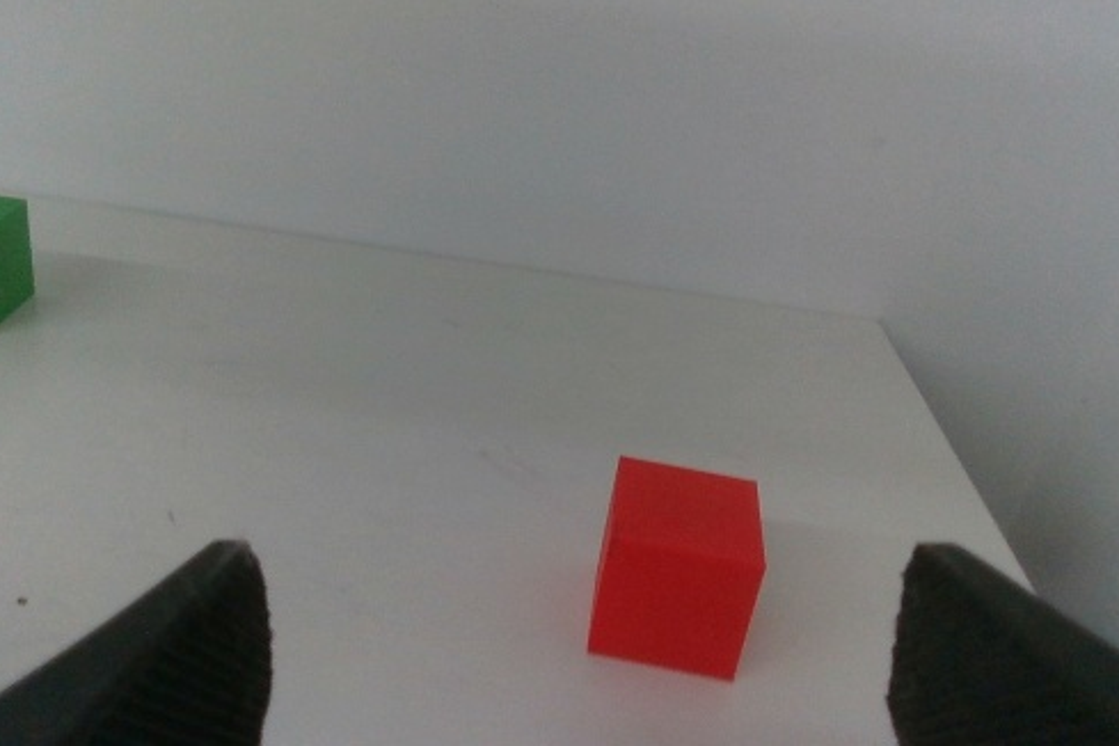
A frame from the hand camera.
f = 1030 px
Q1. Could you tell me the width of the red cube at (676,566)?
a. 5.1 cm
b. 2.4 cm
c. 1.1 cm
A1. a.

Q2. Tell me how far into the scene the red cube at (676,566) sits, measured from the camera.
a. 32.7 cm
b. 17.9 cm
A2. a.

